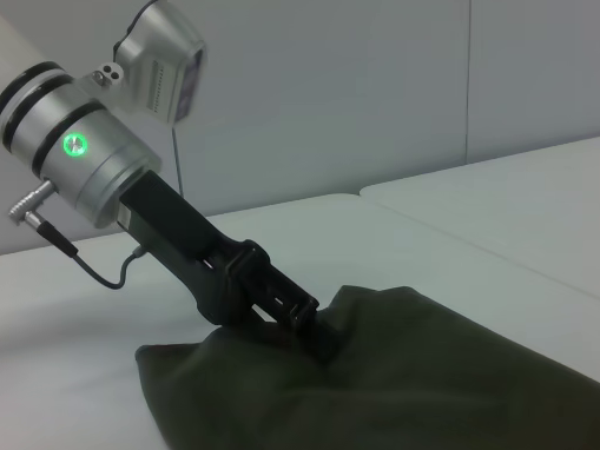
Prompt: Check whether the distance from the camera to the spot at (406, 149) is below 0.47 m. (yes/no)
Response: No

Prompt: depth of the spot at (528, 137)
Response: 99.4 cm, roughly.

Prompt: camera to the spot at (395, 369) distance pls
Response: Looks like 44.2 cm.

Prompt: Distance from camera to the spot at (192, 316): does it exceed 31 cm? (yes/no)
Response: Yes

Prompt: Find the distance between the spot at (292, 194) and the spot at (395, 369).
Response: Approximately 43.7 cm.

